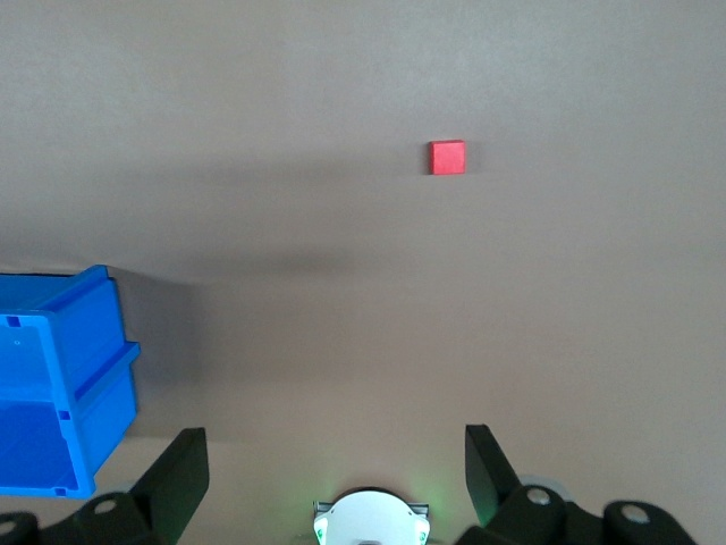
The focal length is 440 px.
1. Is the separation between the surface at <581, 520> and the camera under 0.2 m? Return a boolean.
true
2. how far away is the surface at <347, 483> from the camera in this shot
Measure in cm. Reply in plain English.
Seen from the camera, the surface at <347, 483> lies at a depth of 70.3 cm.
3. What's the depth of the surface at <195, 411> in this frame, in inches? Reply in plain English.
Along the camera's viewing axis, the surface at <195, 411> is 26.2 in out.
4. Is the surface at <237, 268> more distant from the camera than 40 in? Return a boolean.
false
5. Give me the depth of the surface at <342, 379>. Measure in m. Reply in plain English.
The surface at <342, 379> appears at a camera distance of 0.632 m.
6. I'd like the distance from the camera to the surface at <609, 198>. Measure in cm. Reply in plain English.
Along the camera's viewing axis, the surface at <609, 198> is 52.2 cm out.
